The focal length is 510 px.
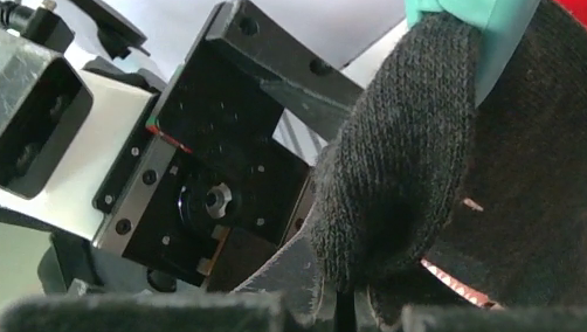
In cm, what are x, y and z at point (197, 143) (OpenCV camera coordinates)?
(-3.7, -0.9, 20.4)

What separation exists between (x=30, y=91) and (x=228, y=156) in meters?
0.079

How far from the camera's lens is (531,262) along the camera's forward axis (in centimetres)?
14.6

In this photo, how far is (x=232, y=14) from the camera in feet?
0.637

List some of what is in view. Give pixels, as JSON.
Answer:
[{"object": "black sock", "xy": [506, 179]}]

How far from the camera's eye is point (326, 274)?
0.285 feet

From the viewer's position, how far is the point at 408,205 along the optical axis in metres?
0.099

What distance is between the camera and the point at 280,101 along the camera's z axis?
0.220 meters

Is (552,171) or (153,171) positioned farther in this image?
(153,171)

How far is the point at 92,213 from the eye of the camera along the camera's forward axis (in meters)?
0.192

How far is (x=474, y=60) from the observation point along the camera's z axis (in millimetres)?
99

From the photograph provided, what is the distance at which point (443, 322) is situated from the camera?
3.2 centimetres

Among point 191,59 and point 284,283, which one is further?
point 191,59

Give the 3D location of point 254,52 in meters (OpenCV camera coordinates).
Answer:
(-0.015, -0.044, 0.197)

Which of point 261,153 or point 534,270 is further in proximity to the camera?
point 261,153

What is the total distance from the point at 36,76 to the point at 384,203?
111 millimetres

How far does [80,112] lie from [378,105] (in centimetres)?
12.6
